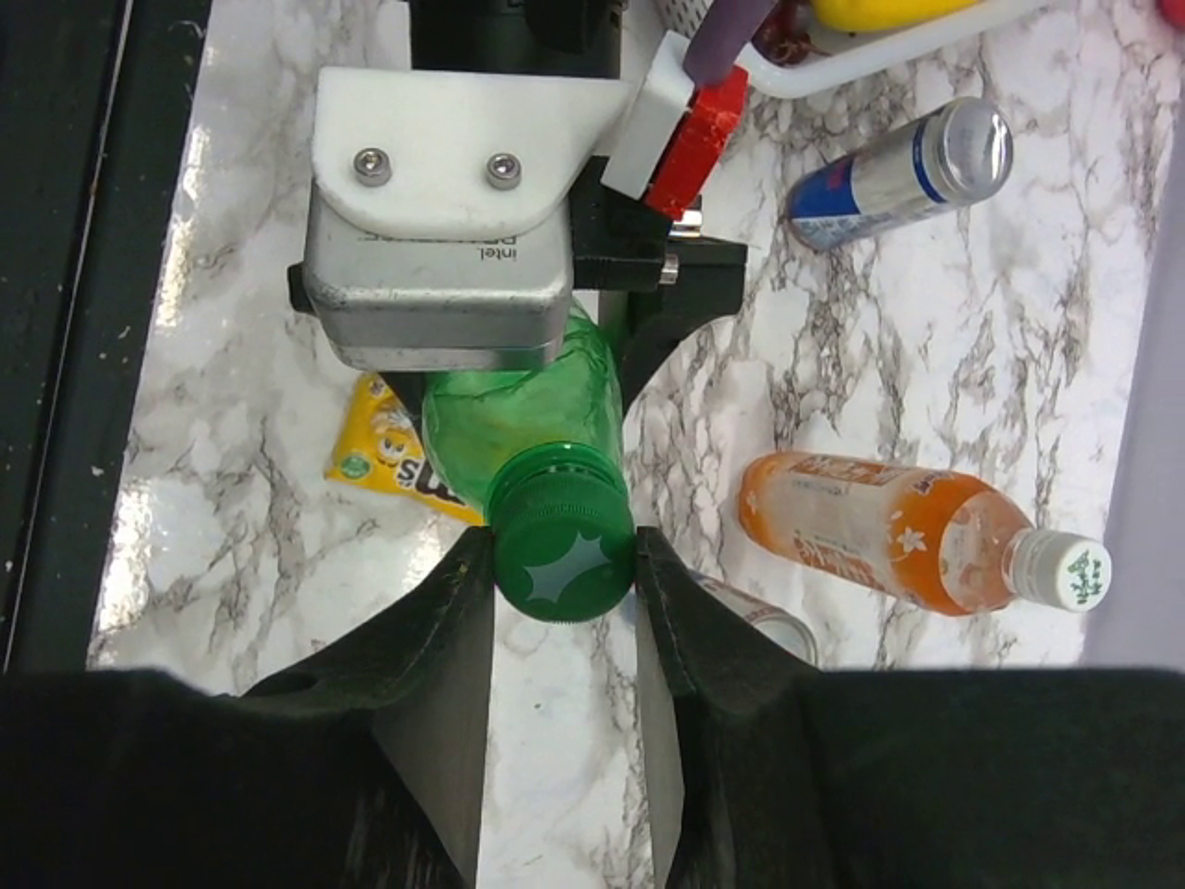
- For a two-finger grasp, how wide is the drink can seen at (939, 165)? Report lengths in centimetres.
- Approximately 4.9 cm
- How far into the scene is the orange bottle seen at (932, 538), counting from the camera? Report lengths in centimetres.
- Approximately 31.7 cm
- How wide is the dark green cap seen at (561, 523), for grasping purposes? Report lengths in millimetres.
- Approximately 26 mm
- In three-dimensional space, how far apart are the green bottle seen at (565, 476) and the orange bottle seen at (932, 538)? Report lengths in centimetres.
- Approximately 23.5 cm
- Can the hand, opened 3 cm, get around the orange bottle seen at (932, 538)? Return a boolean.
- False
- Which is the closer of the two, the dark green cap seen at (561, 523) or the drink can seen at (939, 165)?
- The dark green cap
